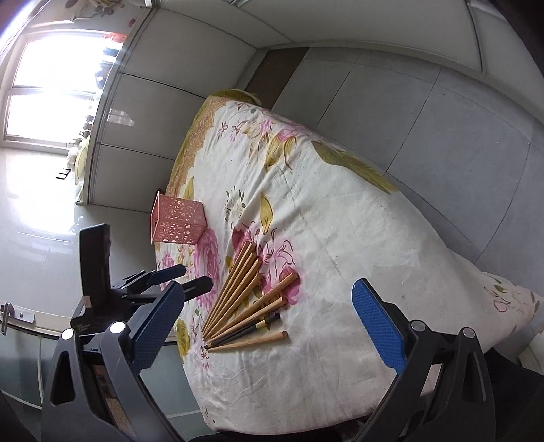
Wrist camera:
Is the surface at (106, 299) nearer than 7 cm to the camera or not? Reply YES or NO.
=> NO
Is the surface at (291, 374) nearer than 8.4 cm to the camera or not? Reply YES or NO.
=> NO
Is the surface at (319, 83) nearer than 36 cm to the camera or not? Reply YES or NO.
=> NO
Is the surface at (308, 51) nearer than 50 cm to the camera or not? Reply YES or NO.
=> NO
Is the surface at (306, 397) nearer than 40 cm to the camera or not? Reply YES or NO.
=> YES
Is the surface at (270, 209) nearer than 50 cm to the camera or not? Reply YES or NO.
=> YES
